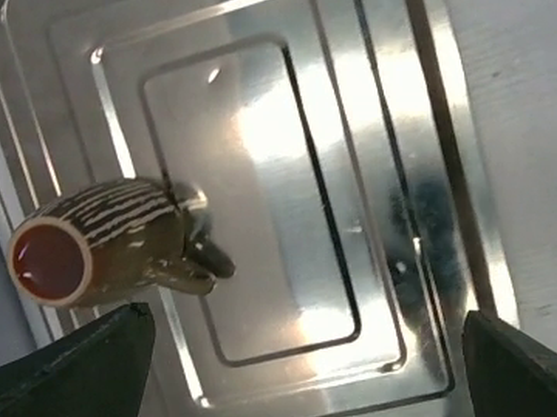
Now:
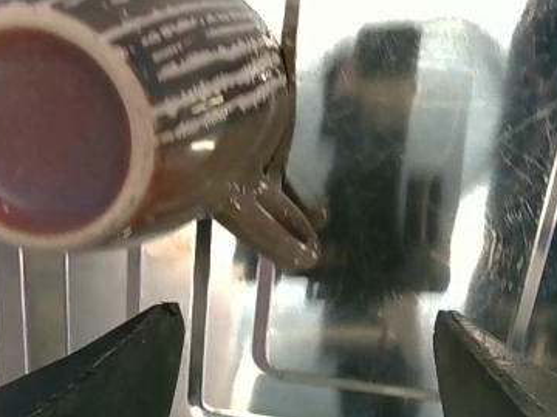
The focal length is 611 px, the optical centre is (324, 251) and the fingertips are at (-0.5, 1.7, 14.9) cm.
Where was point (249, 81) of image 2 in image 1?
[137, 214]
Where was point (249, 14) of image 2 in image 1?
[139, 186]
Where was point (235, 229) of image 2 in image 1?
[165, 284]
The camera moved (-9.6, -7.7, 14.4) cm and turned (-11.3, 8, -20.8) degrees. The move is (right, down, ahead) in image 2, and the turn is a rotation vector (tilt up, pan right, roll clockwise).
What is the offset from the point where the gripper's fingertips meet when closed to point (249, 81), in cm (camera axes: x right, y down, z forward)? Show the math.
Same point in image 1: (137, 214)
Lens distortion: small
Corrected for the turn = (137, 214) rotated by (11.3, -8, 20.8) degrees = (81, -1)
Parallax in x = 81 − 249 = -168 px
Pixels from centre = 81 − 324 = -243 px
Depth = (focal length × move right − pixels from centre × move ahead) ÷ parallax = (611 × (-9.6) − (-243) × 14.4) ÷ (-168) = (-5865.6 − (-3499.2)) ÷ (-168) = -2366.4 ÷ (-168) = 14.1 cm
Right of the camera = (x − centre x) × depth ÷ focal length = (249 − 324) × 14.1 ÷ 611 = -1.7 cm
Down from the camera = (y − centre y) × depth ÷ focal length = (81 − 251) × 14.1 ÷ 611 = -3.9 cm
From the fingertips = (right, down, depth) − fingertips = (-1.7, -3.9, 14.1) − (-0.5, 1.7, 14.9) = (-1.2, -5.6, -0.8) cm
If I closed now, would that point be between the fingertips? no
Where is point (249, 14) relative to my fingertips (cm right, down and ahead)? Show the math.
Same point in image 1: (139, 186)
Lens distortion: small
Corrected for the turn = (139, 186) rotated by (11.3, -8, 20.8) degrees = (93, -31)
Parallax in x = 93 − 249 = -156 px
Pixels from centre = 93 − 324 = -231 px
Depth = (focal length × move right − pixels from centre × move ahead) ÷ parallax = (611 × (-9.6) − (-231) × 14.4) ÷ (-156) = (-5865.6 − (-3326.4)) ÷ (-156) = -2539.2 ÷ (-156) = 16.3 cm
Right of the camera = (x − centre x) × depth ÷ focal length = (249 − 324) × 16.3 ÷ 611 = -2.0 cm
Down from the camera = (y − centre y) × depth ÷ focal length = (14 − 251) × 16.3 ÷ 611 = -6.3 cm
From the fingertips = (right, down, depth) − fingertips = (-2.0, -6.3, 16.3) − (-0.5, 1.7, 14.9) = (-1.5, -8.0, 1.4) cm
If I closed now, would that point be between the fingertips? no
